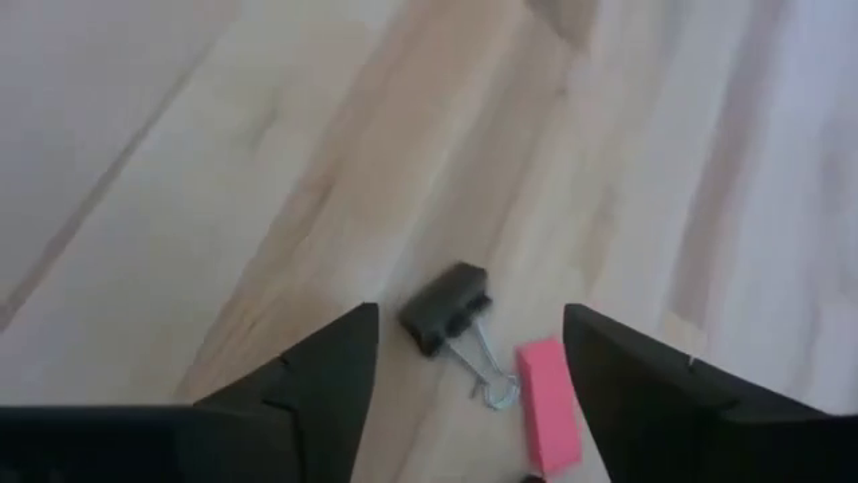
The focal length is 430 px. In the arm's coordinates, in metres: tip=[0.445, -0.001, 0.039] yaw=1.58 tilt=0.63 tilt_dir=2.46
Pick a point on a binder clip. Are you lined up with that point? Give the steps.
Binder clip: pixel (447, 305)
Spot straight below the gripper: (399, 307)
Error right in the image ≈ 0.016 m
Error up in the image ≈ 0.001 m
Image right, in the arm's axes = (cos(yaw), sin(yaw)) = (cos(1.58), sin(1.58)) = (-0.009, 1.000)
Image up, in the arm's axes = (-sin(yaw), cos(yaw)) = (-1.000, -0.009)
Move = error right × image right + error up × image up = 0.016 × (-0.009, 1.000) + 0.001 × (-1.000, -0.009) = (-0.001, 0.016) m
New position = tip + move = (0.445, -0.001) + (-0.001, 0.016) = (0.444, 0.015) m
Distance to move = √((-0.001)² + 0.016²) = 0.016 m
Lined up (within 0.02 m)? 0.016 < 0.02, so yes
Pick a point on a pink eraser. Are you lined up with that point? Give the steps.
Pink eraser: pixel (548, 387)
Spot straight below the gripper: (399, 307)
Error right in the image ≈ 0.065 m
Error up in the image ≈ -0.034 m
Image right, in the arm's axes = (cos(yaw), sin(yaw)) = (cos(1.58), sin(1.58)) = (-0.009, 1.000)
Image up, in the arm's axes = (-sin(yaw), cos(yaw)) = (-1.000, -0.009)
Move = error right × image right + error up × image up = 0.065 × (-0.009, 1.000) + (-0.034) × (-1.000, -0.009) = (0.033, 0.065) m
New position = tip + move = (0.445, -0.001) + (0.033, 0.065) = (0.478, 0.064) m
Distance to move = √(0.033² + 0.065²) = 0.073 m
Lined up (within 0.02 m)? 0.073 ≥ 0.02, so no
